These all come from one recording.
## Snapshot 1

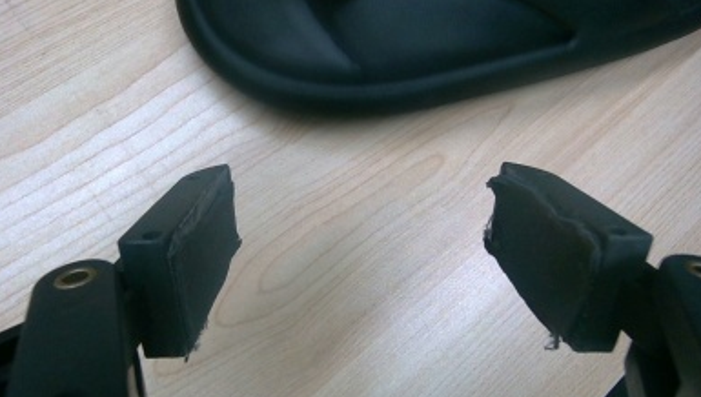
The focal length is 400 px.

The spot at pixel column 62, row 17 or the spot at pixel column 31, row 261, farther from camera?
spot at pixel column 62, row 17
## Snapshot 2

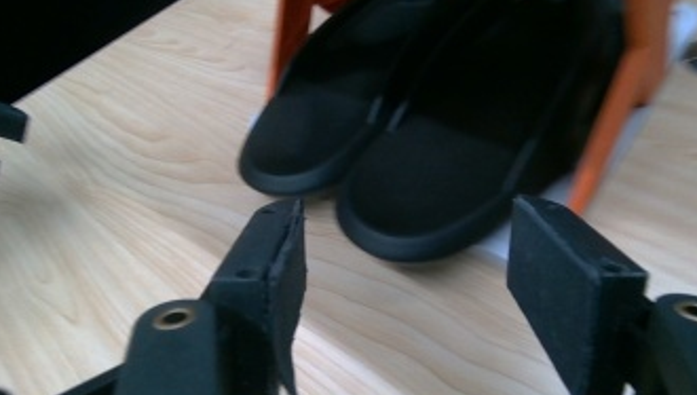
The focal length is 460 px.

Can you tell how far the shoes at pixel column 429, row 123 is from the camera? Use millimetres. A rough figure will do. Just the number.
268
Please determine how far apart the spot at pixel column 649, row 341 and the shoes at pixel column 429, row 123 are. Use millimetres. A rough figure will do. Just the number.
212
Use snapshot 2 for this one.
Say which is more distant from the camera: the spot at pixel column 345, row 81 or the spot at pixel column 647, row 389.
spot at pixel column 345, row 81
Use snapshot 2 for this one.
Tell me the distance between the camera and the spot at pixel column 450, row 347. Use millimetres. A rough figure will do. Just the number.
219
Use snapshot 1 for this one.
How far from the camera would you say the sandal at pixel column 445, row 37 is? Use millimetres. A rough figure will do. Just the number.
190
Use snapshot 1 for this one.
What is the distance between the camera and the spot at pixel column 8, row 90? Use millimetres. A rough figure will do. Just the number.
171
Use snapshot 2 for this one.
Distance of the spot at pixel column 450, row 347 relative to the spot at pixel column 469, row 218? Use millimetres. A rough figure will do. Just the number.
63
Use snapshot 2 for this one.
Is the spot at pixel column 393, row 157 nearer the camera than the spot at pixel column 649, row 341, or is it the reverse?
spot at pixel column 649, row 341
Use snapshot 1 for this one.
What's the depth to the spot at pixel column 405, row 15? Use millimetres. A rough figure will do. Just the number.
190
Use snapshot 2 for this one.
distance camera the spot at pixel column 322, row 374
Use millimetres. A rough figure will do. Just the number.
226
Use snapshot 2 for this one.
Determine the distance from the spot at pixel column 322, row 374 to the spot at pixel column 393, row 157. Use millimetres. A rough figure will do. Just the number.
121
